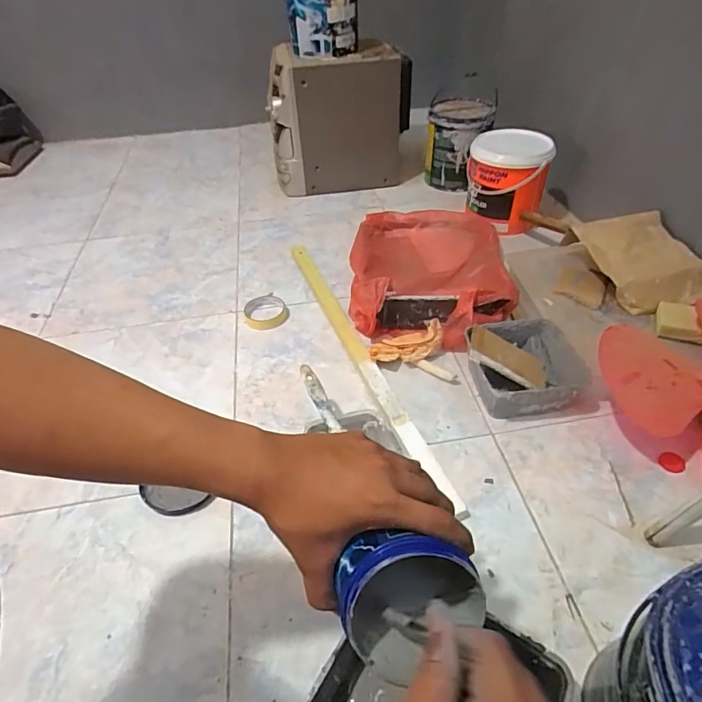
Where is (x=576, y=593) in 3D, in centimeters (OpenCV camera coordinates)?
(26.6, 28.5, 54.3)

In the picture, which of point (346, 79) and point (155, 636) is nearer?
point (155, 636)

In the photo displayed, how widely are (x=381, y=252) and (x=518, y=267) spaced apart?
1.022 feet

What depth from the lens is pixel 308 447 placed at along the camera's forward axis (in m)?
0.358

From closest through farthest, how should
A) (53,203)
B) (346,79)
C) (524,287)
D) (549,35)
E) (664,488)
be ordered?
1. (664,488)
2. (524,287)
3. (549,35)
4. (346,79)
5. (53,203)

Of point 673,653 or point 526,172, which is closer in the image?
point 673,653

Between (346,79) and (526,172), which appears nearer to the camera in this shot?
(526,172)

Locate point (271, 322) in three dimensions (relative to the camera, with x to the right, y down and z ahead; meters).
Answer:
(-0.160, -0.058, 0.934)

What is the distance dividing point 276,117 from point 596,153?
32.75 inches

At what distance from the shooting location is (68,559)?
0.597 meters

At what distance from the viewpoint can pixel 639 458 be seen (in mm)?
672

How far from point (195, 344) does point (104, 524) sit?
38.3 cm

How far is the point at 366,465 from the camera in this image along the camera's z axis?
34.0 cm

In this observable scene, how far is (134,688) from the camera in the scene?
0.496 metres

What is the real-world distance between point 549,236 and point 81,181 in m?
1.472

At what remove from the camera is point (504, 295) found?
818 millimetres

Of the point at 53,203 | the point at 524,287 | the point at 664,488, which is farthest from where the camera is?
the point at 53,203

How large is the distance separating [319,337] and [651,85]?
0.801 meters

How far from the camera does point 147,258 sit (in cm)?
115.1

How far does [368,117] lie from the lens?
1280 millimetres

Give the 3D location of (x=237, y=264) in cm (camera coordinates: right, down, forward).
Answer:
(-27.2, -20.7, 110.6)

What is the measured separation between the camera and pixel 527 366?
0.785 meters

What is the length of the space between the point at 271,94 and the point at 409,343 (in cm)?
84.2
